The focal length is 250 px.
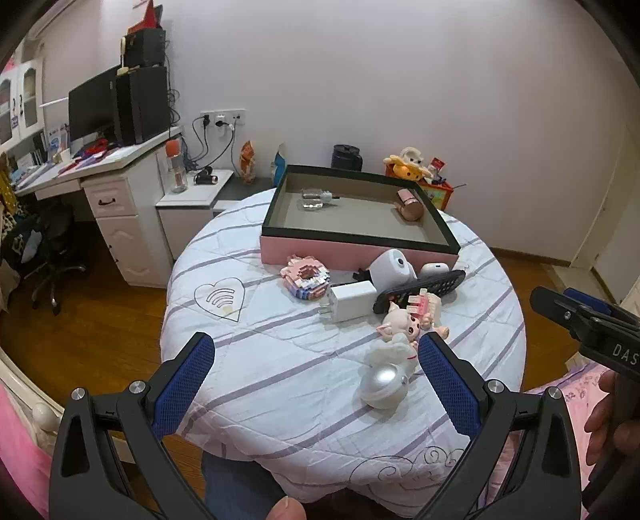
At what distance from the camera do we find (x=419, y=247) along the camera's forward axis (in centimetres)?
31.4

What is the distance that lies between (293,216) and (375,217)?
0.503 ft

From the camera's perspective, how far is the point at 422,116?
1.058 meters

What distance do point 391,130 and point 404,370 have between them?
4.177ft

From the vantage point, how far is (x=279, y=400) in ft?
0.663

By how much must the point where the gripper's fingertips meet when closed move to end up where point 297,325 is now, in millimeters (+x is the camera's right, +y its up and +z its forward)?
(-18, -35, 137)

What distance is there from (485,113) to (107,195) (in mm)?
1984

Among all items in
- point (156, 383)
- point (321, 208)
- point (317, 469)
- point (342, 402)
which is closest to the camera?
point (156, 383)

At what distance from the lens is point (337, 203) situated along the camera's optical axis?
18.81 inches

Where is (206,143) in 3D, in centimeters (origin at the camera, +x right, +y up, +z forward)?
(-59.3, 65.7, 115.6)

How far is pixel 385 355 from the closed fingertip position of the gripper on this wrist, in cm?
11.5

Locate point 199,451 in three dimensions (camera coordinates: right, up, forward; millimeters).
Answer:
(-424, -692, 636)

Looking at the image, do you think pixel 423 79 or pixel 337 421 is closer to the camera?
pixel 337 421

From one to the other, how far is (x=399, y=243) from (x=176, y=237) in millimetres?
1144

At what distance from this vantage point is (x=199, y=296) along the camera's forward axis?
0.281m

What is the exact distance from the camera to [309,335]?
0.260 m

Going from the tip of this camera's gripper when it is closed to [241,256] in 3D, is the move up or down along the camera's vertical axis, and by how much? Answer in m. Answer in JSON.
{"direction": "up", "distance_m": 0.044}

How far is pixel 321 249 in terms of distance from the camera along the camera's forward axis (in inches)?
12.69

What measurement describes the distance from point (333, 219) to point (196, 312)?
0.904 feet

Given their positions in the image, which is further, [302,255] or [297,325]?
[302,255]

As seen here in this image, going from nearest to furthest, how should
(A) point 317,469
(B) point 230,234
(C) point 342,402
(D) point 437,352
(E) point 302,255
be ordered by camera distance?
(D) point 437,352
(A) point 317,469
(C) point 342,402
(E) point 302,255
(B) point 230,234

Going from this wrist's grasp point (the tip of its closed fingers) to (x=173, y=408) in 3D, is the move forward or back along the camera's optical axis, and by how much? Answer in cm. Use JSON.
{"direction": "back", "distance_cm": 6.5}

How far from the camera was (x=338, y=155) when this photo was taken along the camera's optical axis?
1.111 m

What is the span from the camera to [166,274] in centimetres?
115.3

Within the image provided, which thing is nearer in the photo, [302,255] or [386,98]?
[302,255]

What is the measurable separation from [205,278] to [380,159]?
1222mm

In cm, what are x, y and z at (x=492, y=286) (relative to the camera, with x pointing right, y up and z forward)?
(30.3, -4.0, 33.9)
